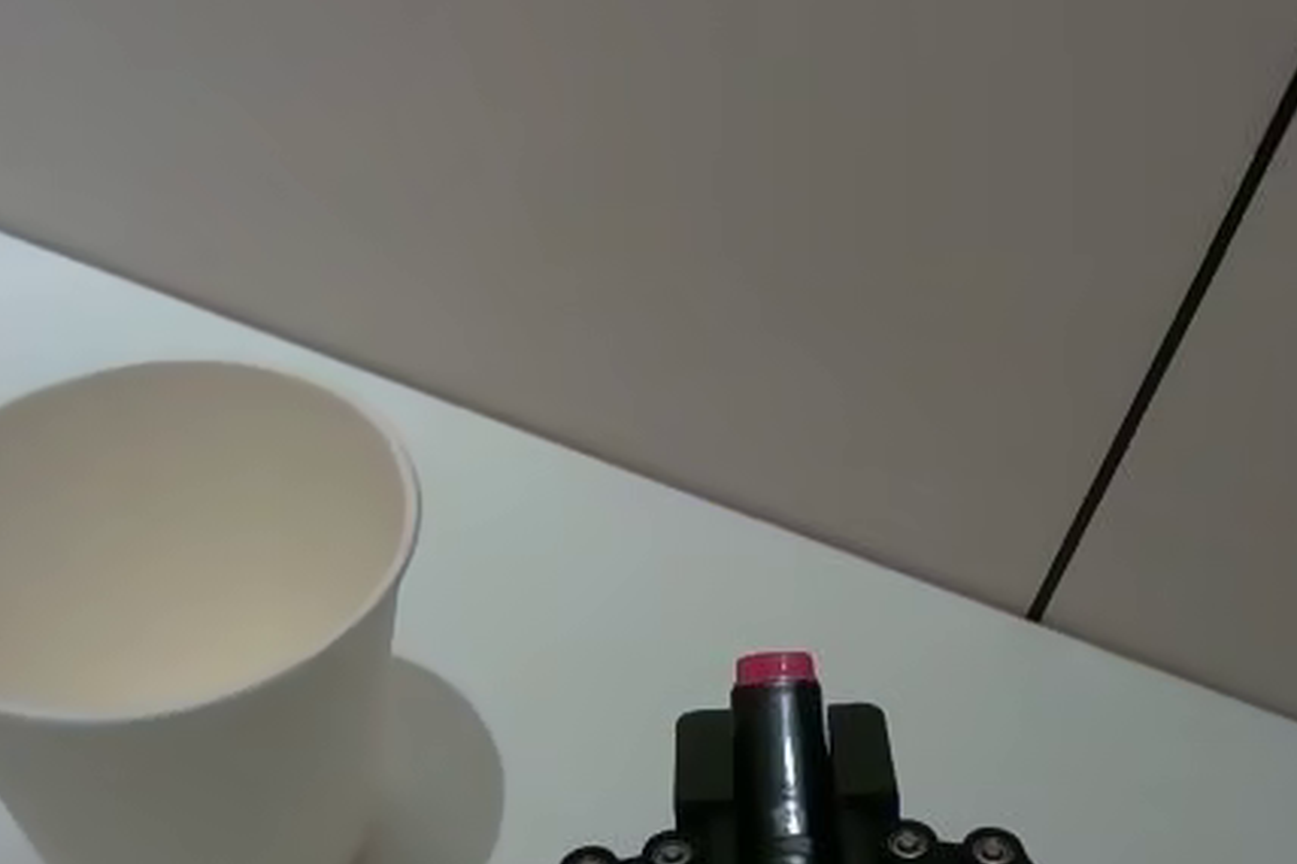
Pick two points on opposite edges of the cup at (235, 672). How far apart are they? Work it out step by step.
Physical size ≈ 11.6 cm
Edge pixels: (25, 399), (363, 838)
Size in pixels = √((363 - 25)² + (838 - 399)²) = 554 px
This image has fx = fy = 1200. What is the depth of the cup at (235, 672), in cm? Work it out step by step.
Distance from the camera = focal length × physical size / size in pixels = 1200 × 11.6 / 554 = 25.1 cm
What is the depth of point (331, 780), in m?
0.228
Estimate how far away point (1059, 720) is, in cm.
35.0
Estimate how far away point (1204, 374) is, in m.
0.310
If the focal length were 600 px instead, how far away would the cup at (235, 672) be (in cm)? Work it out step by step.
Distance from the camera = focal length × physical size / size in pixels = 600 × 11.6 / 554 = 12.6 cm
